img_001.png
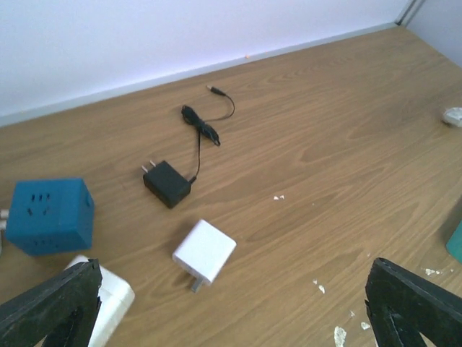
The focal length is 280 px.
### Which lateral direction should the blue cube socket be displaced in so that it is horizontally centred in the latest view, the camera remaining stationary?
Right.

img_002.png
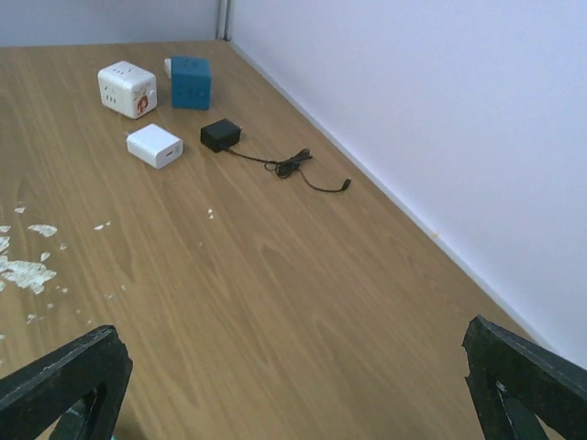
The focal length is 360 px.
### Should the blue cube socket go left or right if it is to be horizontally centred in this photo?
Right.

